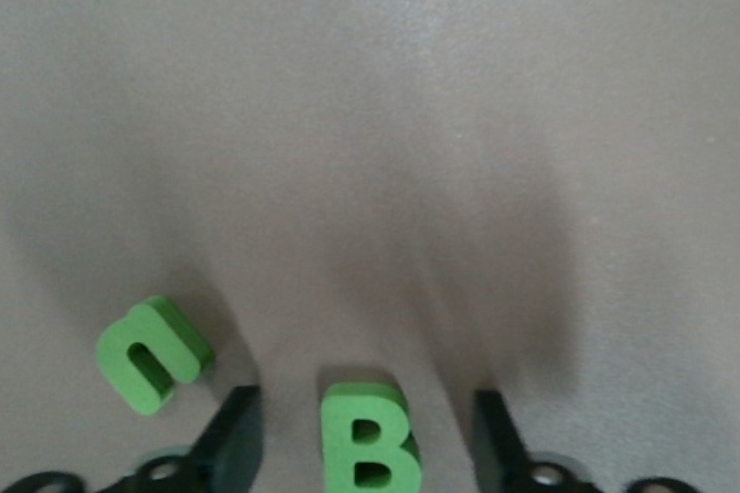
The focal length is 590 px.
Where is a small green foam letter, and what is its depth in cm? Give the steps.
Position in the image: (372, 463)
Edges: (322, 448), (415, 443)
Size in the image = √((415 - 322)² + (448 - 443)²) = 93 px
Physical size ≈ 2.4 cm
Depth = focal length · physical size / size in the image = 590 · 2.4 / 93 = 15.2 cm
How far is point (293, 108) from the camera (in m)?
0.143
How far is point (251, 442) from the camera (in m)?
0.150
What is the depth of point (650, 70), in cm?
13.5
